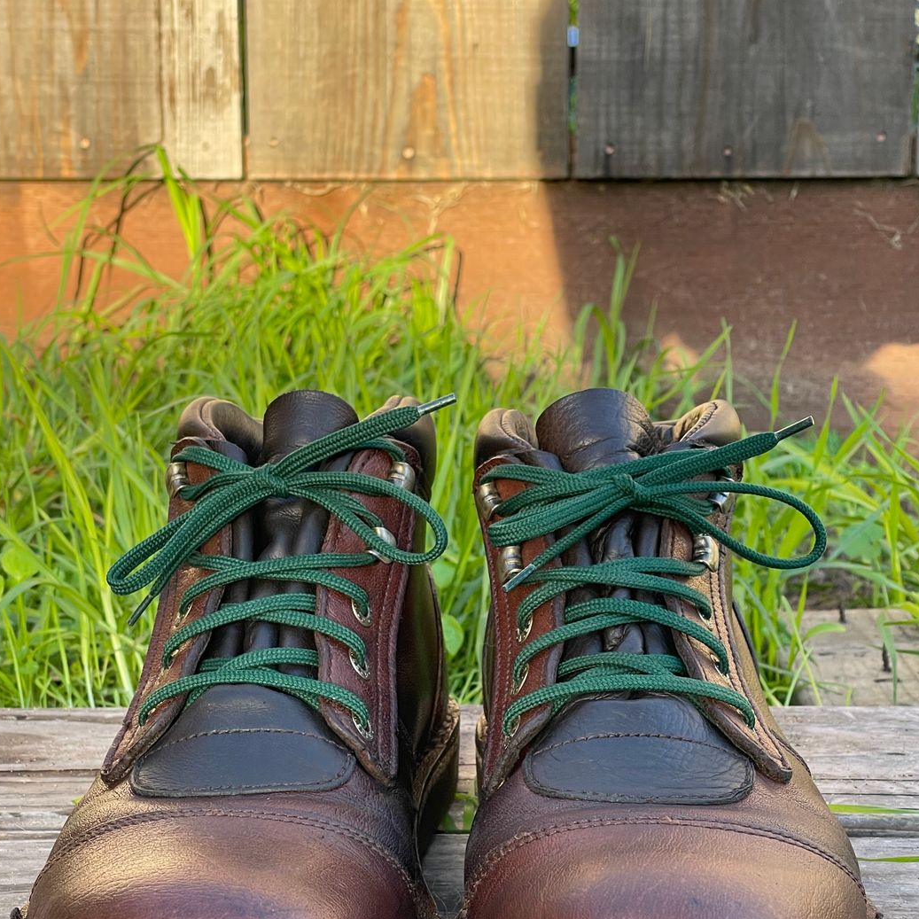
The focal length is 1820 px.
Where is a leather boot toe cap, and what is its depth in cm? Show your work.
Pixel: (659, 910)
Endpoints: (463, 918), (866, 907)
Span in the image = sqrt((866 - 463)^2 + (918 - 907)^2) = 403 px
Physical span ≈ 9.9 cm
Depth = focal length * physical span / span in the image = 1820 * 9.9 / 403 = 44.7 cm
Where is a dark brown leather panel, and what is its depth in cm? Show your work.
Pixel: (638, 757)
Endpoints: (530, 748), (751, 765)
Span in the image = sqrt((751 - 530)^2 + (765 - 748)^2) = 222 px
Physical span ≈ 6.0 cm
Depth = focal length * physical span / span in the image = 1820 * 6.0 / 222 = 49.2 cm
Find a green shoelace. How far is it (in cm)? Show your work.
Pixel: (288, 570)
Endpoints: (140, 708), (452, 396)
Span in the image = sqrt((452 - 140)^2 + (708 - 396)^2) = 441 px
Physical span ≈ 13.4 cm
Depth = focal length * physical span / span in the image = 1820 * 13.4 / 441 = 55.3 cm
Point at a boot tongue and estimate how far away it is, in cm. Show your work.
Pixel: (629, 722)
Endpoints: (615, 391), (635, 799)
Span in the image = sqrt((635 - 615)^2 + (799 - 391)^2) = 408 px
Physical span ≈ 11.4 cm
Depth = focal length * physical span / span in the image = 1820 * 11.4 / 408 = 50.9 cm
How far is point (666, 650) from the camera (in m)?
0.533
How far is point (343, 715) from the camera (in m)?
0.518
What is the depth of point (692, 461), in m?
0.540
